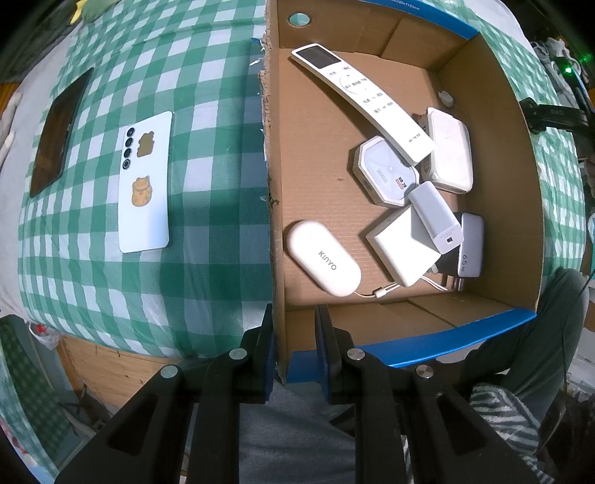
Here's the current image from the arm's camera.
The vector from the surface at [171, 185] to the surface at [342, 231] has a length of 18 cm.
From the look of it, the surface at [226, 112] is 20 cm from the camera.
The photo places the surface at [342, 231] at a depth of 21 cm.
The segment joining the surface at [177, 309] and the surface at [481, 283] has a length of 33 cm.
From the viewpoint of this photo, the surface at [337, 225] is 21 cm away.
The camera is separated from the surface at [291, 366] by 11 cm.
